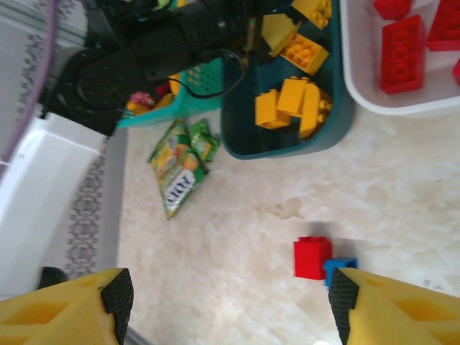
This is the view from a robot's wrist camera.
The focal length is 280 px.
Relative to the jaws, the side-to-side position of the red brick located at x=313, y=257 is 0.087 metres right.
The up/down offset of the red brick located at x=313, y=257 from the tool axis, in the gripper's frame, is 0.135 metres down.
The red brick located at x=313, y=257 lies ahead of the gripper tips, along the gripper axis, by 0.161 metres.
